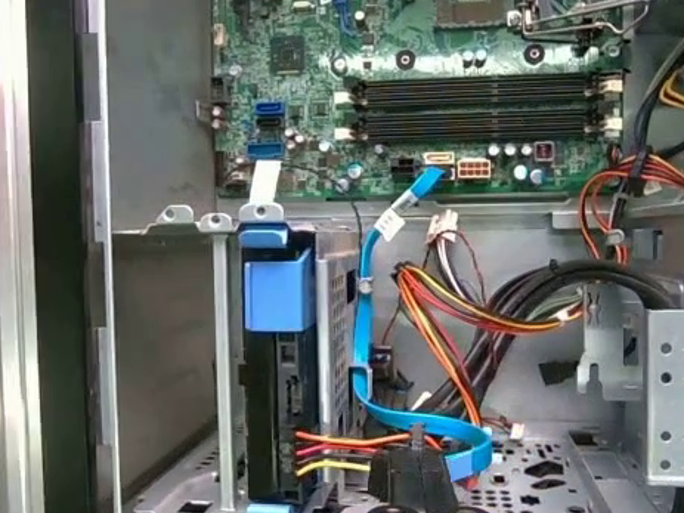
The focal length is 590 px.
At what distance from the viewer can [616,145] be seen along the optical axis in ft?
1.048

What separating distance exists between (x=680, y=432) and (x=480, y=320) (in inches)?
4.35

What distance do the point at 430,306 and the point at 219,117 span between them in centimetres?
17.4

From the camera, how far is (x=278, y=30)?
36.3cm

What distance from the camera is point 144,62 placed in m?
0.302

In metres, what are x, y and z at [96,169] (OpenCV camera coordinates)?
(-0.091, -0.033, 0.223)

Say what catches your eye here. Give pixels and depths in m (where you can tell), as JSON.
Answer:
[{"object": "blue flat cable", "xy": [411, 417]}, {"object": "disk", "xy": [276, 379], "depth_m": 0.229}]

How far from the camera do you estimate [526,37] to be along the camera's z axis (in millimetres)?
334

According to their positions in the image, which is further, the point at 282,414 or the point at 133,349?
the point at 133,349

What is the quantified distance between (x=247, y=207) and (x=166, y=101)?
13.4cm

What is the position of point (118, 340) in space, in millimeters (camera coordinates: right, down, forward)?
(-100, 38, 270)

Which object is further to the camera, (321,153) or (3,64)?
(3,64)

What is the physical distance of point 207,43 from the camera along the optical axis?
1.211 ft

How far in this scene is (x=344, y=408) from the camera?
0.873 feet

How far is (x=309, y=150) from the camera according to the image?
36.0 cm

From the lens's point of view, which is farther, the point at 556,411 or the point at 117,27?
the point at 556,411

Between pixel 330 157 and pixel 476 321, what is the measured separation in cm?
13.8

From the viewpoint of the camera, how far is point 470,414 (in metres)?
0.291
